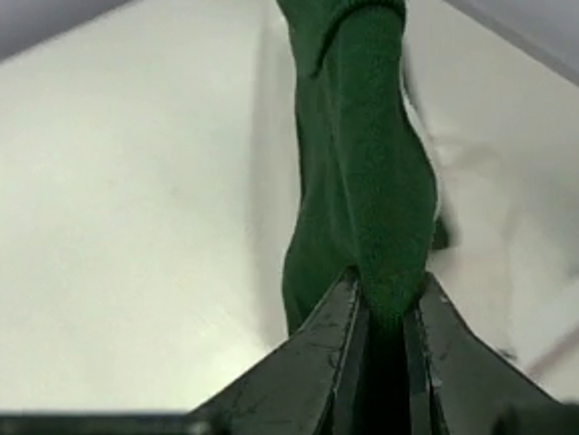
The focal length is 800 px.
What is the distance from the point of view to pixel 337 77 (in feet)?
0.46

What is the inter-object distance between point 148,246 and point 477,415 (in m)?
0.61

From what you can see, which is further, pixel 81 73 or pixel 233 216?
pixel 81 73

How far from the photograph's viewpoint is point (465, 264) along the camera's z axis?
632 millimetres

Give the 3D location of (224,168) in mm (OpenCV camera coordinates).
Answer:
(-56, -45, 719)

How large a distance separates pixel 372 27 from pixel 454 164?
57.9cm

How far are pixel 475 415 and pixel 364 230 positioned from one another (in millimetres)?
53

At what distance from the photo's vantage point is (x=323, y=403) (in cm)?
8.6

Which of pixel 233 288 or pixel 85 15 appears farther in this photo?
pixel 85 15

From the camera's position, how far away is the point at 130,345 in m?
0.61

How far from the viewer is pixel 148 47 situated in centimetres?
83.1

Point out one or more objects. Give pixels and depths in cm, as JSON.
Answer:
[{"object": "green cloth", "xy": [354, 77], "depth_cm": 13.6}]

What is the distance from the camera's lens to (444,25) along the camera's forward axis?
2.699ft

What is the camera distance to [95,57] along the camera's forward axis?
82.8cm

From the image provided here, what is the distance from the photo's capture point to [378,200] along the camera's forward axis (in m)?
0.13

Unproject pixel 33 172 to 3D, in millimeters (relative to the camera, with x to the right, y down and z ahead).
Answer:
(-225, -41, 734)

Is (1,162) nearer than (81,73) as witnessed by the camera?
Yes

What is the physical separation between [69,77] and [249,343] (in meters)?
0.36
